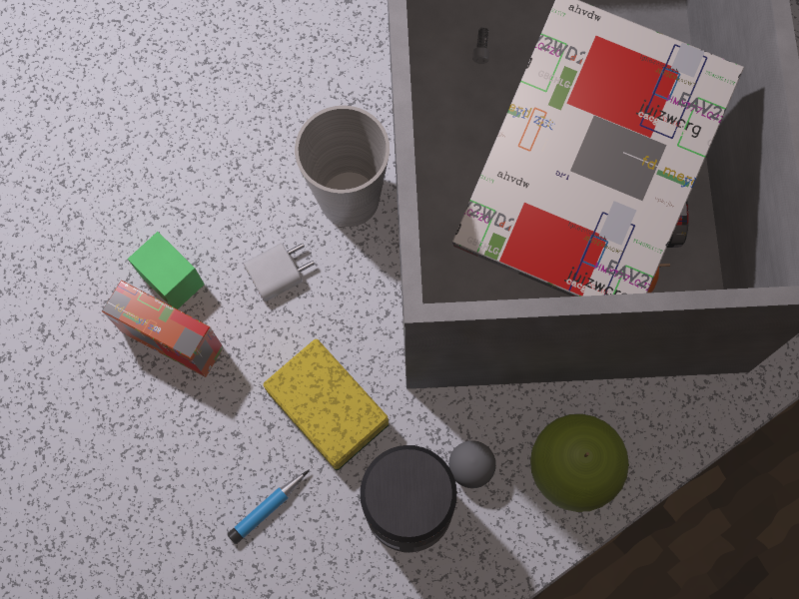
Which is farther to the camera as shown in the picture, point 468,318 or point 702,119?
point 702,119

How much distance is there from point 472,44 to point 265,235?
0.271 metres

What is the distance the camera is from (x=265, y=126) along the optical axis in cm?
108.0

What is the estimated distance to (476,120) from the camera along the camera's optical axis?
107.6cm

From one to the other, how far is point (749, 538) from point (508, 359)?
2.838 feet

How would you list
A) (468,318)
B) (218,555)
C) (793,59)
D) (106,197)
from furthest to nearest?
(106,197) > (218,555) > (793,59) > (468,318)

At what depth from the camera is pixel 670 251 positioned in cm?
103.8

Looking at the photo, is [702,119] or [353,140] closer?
[702,119]

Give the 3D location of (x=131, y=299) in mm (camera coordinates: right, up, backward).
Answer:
(-223, 0, -958)

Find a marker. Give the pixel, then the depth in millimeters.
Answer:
(264, 509), 967 millimeters

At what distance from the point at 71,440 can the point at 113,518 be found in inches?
3.08

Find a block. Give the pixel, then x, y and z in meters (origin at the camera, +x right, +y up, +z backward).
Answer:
(166, 271), at (-0.200, 0.024, -0.990)

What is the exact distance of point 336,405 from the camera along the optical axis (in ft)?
3.187

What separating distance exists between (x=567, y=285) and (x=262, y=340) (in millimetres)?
291

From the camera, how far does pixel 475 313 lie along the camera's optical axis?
798mm

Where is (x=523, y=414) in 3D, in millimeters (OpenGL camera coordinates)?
(108, -100, -1000)

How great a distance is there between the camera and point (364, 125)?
0.976 metres

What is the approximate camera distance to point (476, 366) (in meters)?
0.937

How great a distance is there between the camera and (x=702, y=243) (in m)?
1.039
